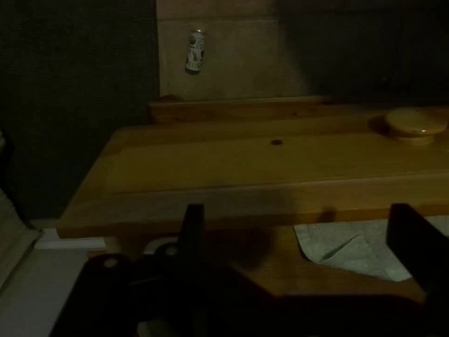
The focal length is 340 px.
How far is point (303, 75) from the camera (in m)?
0.919
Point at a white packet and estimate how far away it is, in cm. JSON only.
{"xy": [352, 250], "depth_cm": 42.4}
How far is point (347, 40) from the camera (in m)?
0.871
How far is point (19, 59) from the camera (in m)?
0.891
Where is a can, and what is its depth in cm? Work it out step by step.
Pixel: (196, 51)
Edges: (192, 74), (198, 29)
Apparent span = √((198 − 192)² + (74 − 29)²) = 45 px
True span ≈ 11.4 cm
Distance = focal length × true span / apparent span = 340 × 11.4 / 45 = 86.1 cm
